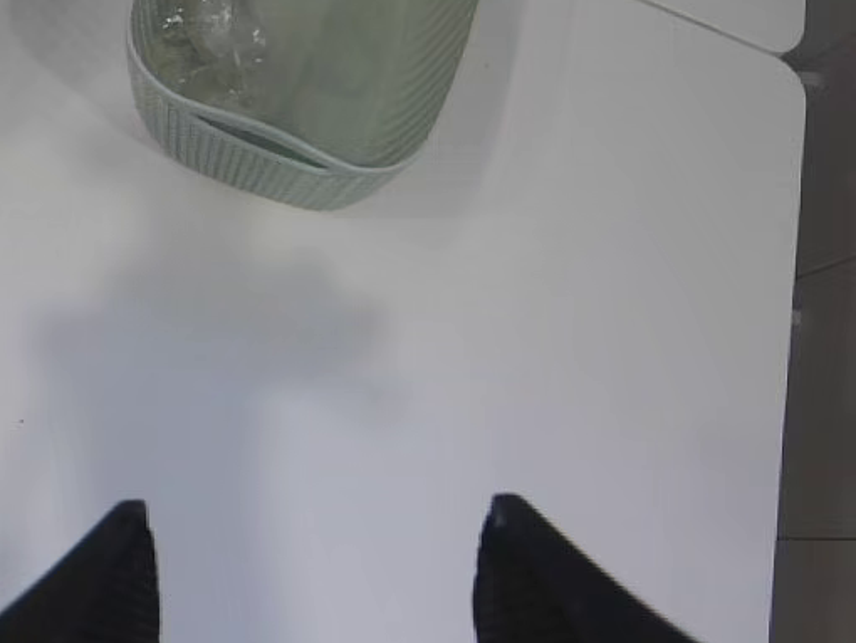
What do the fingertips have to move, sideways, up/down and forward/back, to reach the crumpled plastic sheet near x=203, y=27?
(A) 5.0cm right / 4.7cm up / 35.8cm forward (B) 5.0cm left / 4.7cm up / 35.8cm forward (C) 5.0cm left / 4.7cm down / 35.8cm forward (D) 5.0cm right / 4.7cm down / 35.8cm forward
B
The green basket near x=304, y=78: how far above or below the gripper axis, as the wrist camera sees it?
1.9cm up
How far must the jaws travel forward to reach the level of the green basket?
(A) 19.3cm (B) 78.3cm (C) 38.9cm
C
